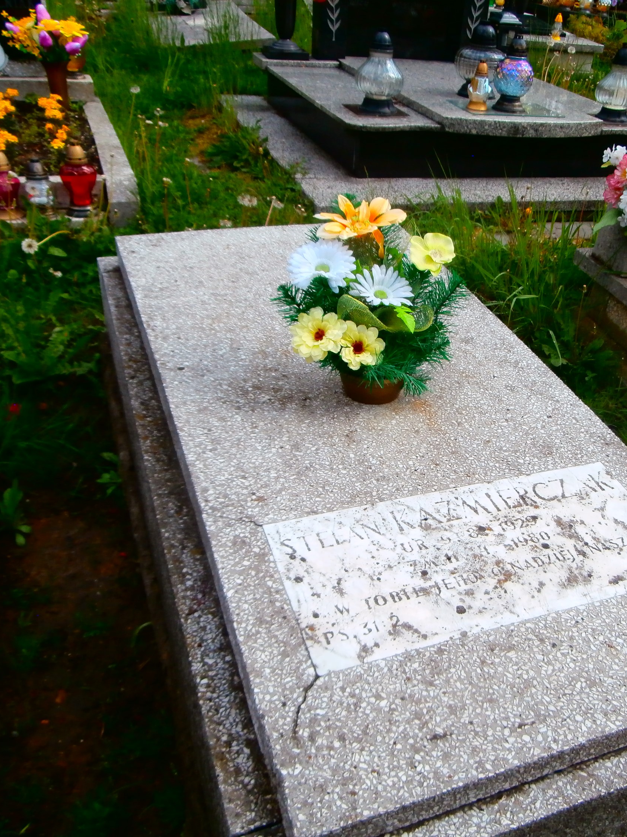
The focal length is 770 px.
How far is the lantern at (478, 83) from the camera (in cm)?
335.5
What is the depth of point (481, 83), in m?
3.301
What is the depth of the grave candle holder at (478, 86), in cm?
335.5
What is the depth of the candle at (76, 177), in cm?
283.6
